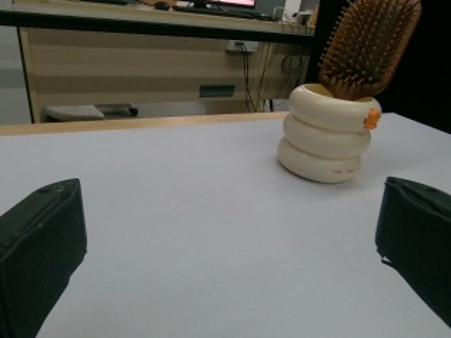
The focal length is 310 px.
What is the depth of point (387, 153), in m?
0.474
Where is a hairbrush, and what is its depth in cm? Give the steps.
Position in the image: (376, 23)
Edges: (333, 28), (399, 59)
Apparent size = √((399 - 333)² + (59 - 28)²) = 73 px
Real size ≈ 8.4 cm
Depth = focal length × real size / apparent size = 310 × 8.4 / 73 = 35.7 cm
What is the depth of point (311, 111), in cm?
33.8
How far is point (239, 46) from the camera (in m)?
1.571
